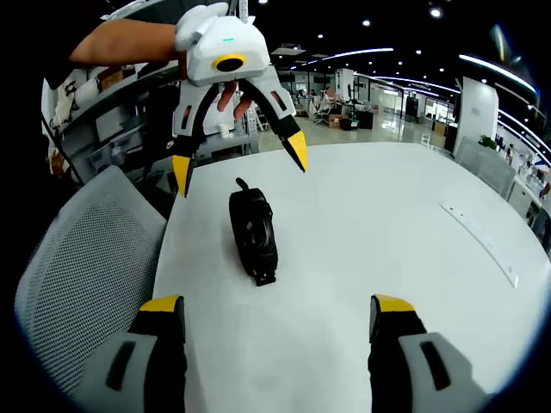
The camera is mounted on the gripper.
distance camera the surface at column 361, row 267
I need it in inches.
8.4 in.

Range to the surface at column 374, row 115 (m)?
4.235 m.

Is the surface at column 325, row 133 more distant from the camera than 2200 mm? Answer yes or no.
Yes.

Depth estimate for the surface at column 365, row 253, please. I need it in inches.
9.0 in.

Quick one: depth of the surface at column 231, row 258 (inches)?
9.4 in.

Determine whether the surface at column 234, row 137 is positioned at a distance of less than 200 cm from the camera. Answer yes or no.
Yes.

